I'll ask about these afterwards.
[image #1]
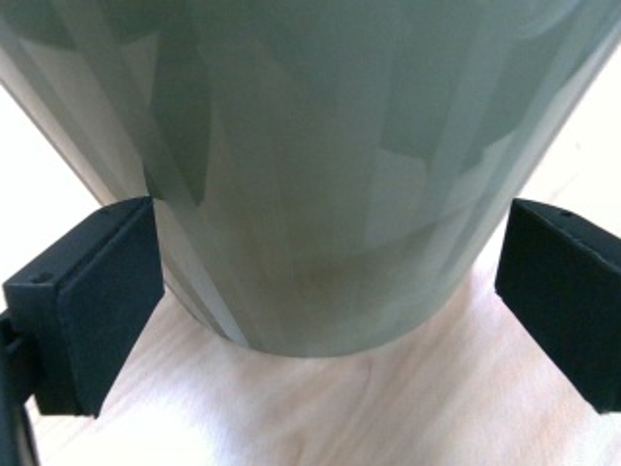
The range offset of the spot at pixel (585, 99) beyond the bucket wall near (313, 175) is 184 mm.
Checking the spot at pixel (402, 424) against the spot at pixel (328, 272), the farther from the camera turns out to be the spot at pixel (402, 424).
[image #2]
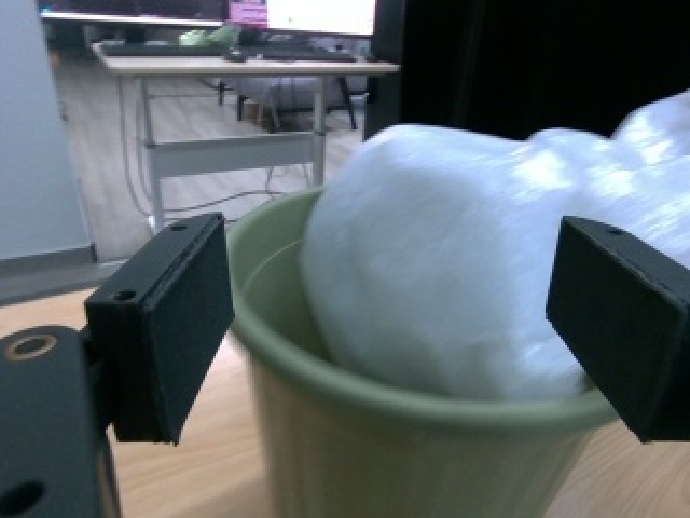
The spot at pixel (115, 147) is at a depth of 3008 mm.
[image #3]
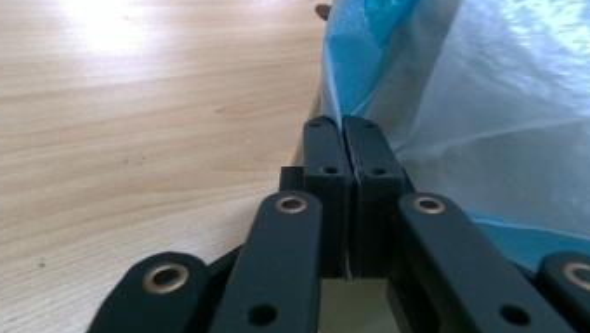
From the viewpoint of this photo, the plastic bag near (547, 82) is 106 mm away.
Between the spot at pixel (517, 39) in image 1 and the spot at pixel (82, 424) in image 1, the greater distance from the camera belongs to the spot at pixel (82, 424) in image 1.
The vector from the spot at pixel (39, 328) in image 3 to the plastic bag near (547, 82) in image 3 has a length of 239 mm.
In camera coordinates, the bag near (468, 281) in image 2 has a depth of 194 mm.
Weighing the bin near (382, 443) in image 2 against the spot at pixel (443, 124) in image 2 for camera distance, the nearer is the bin near (382, 443) in image 2.
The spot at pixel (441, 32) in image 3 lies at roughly 118 mm from the camera.
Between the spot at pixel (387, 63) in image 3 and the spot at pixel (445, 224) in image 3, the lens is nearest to the spot at pixel (445, 224) in image 3.
